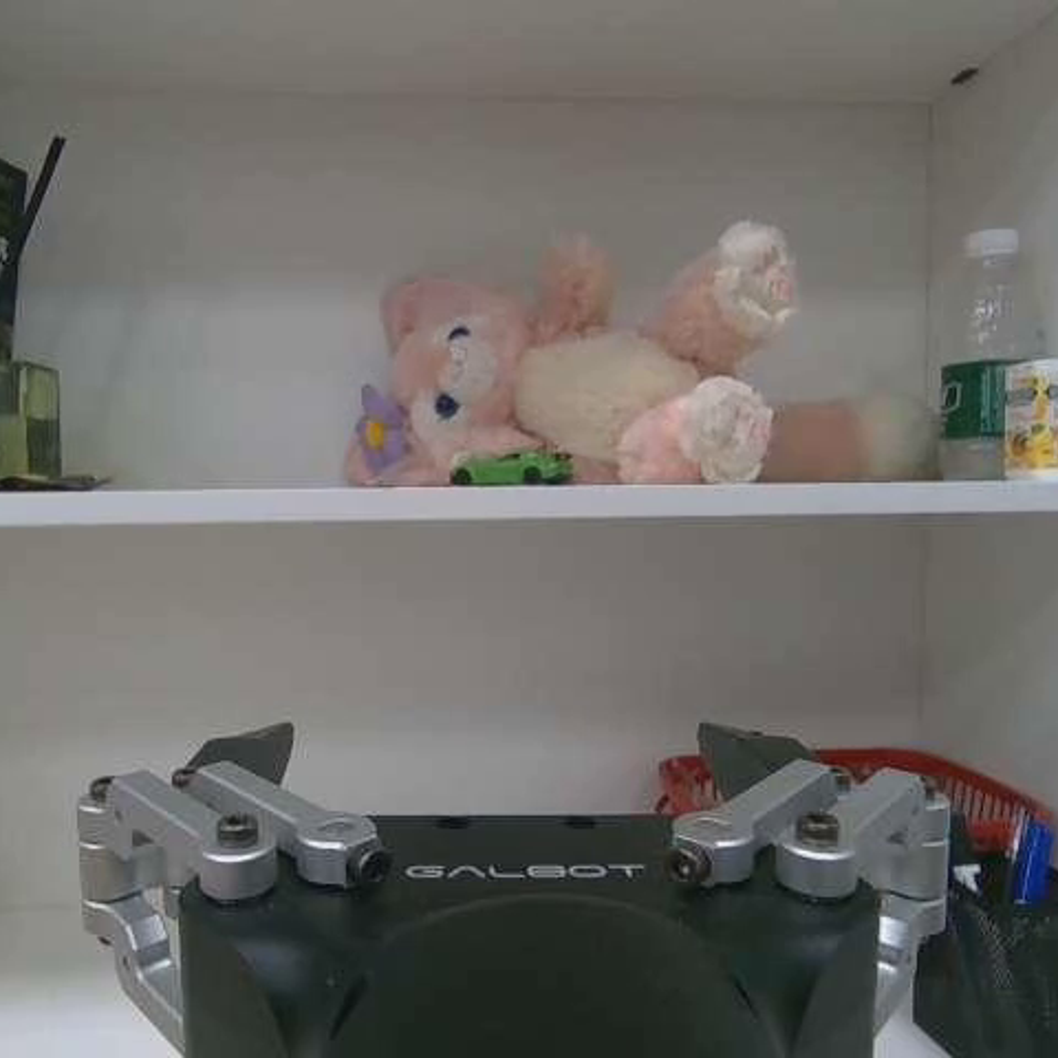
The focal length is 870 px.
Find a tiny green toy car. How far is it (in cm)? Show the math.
Location: (512, 466)
Endpoints: (454, 471), (571, 466)
Size in pixels = √((571 - 454)² + (471 - 466)²) = 117 px
True size ≈ 7.7 cm
Distance from the camera = focal length · true size / size in pixels = 870 · 7.7 / 117 = 57.3 cm
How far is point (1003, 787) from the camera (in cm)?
65.3
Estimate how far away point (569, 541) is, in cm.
73.5
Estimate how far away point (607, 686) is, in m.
0.74
